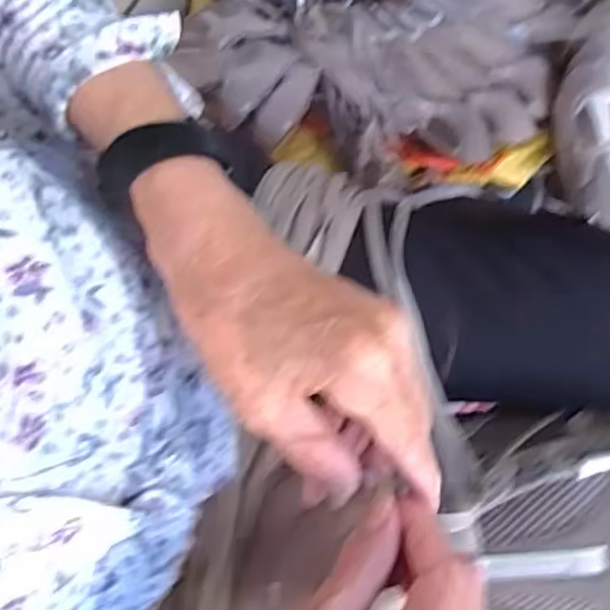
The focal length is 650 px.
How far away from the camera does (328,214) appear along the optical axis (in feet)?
1.305

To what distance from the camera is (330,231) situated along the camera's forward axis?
0.389 meters

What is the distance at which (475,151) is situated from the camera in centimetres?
73.6

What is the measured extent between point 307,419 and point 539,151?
593mm

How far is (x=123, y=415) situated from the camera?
31.6 centimetres

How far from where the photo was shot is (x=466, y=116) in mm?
728

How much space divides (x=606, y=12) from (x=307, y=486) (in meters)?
0.615

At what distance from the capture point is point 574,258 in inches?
14.76

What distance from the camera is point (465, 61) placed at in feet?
2.284

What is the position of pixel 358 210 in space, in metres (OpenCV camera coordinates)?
(0.035, -0.061, 0.404)

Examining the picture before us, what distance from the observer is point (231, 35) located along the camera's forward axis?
686 millimetres

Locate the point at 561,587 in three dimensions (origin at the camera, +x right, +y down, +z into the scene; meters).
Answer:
(0.129, 0.135, 0.333)

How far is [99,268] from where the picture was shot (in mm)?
303

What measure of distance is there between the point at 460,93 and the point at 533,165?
136 millimetres

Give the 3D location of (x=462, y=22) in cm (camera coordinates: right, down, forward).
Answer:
(18.0, -32.9, 68.8)

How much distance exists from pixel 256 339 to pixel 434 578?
0.374ft
